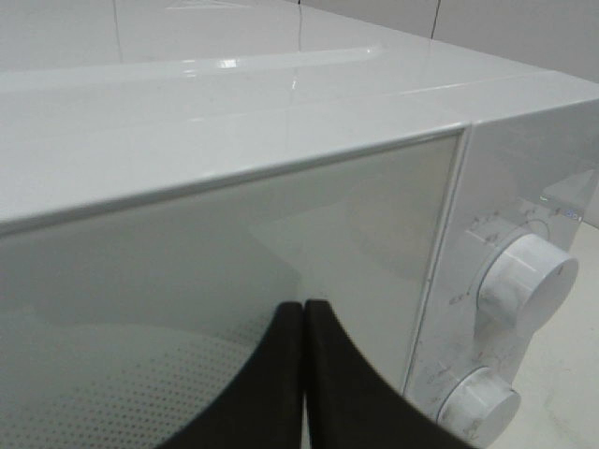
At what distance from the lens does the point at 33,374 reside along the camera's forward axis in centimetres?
8.7

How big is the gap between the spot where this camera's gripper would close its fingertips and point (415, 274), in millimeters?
49

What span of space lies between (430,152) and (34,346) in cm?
10.3

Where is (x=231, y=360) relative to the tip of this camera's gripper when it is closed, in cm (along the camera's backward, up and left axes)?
(0.5, -0.7, 1.6)

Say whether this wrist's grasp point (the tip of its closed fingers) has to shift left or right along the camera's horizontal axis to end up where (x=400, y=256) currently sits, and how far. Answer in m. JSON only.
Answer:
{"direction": "right", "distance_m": 0.031}

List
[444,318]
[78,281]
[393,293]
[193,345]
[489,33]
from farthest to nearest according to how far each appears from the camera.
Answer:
[489,33], [444,318], [393,293], [193,345], [78,281]

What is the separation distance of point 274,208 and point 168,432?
6.2 centimetres

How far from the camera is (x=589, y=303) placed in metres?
0.435

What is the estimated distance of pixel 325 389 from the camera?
0.254 feet

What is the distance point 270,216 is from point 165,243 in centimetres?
2.4

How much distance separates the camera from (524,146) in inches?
6.06

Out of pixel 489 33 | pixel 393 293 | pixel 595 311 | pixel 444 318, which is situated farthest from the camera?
pixel 489 33

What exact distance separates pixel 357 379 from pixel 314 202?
0.142 ft

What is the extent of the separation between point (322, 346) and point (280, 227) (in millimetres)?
29

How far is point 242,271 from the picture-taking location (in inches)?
4.17

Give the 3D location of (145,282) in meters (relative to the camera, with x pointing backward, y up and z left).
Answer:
(-0.092, -0.016, 0.030)

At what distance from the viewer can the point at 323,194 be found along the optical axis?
0.111 m

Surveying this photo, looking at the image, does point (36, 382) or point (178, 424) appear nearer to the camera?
point (36, 382)

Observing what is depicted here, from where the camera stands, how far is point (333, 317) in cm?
10.5

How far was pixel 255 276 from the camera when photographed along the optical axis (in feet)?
0.356

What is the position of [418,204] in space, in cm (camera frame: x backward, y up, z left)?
(-13.5, 0.0, -3.5)

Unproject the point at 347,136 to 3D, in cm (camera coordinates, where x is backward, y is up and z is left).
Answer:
(-11.6, 1.7, -1.3)

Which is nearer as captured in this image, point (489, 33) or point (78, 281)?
point (78, 281)

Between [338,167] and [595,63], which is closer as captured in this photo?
[338,167]

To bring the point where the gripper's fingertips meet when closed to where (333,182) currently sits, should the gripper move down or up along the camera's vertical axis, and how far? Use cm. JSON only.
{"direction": "up", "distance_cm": 3.7}

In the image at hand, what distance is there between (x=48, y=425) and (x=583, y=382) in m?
0.387

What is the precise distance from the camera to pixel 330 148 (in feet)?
0.355
